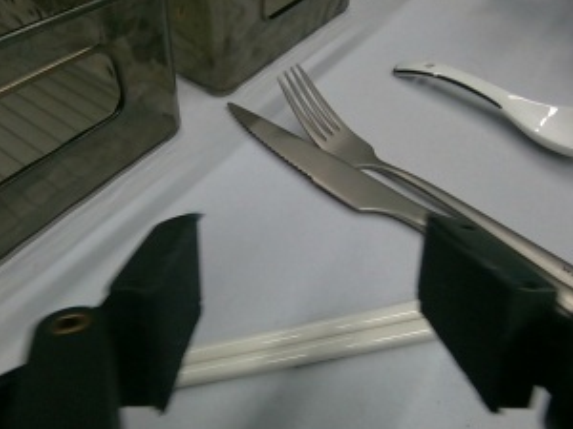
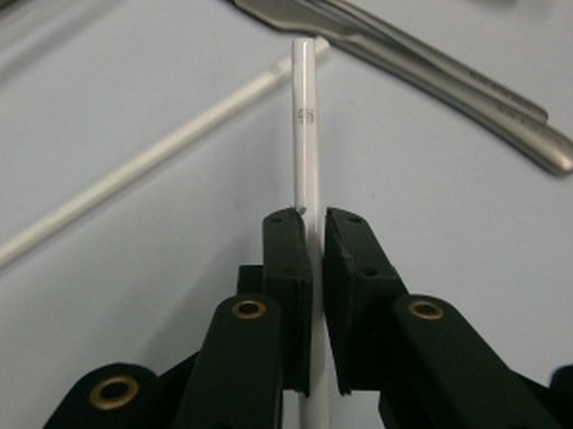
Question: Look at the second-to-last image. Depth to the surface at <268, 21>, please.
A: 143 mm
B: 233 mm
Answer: B: 233 mm

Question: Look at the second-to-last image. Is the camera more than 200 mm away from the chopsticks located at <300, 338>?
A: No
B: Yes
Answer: A: No

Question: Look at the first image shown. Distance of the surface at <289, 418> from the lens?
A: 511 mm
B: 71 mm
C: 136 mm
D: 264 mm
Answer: C: 136 mm

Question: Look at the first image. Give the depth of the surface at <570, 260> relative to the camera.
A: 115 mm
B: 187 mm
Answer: B: 187 mm

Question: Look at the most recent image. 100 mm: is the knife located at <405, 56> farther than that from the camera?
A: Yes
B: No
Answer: A: Yes

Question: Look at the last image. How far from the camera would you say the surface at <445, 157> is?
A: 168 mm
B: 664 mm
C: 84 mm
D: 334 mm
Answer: A: 168 mm

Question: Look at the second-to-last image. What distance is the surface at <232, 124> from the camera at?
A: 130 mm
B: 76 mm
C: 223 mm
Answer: C: 223 mm

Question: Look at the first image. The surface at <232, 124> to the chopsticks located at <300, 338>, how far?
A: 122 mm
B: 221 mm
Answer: A: 122 mm

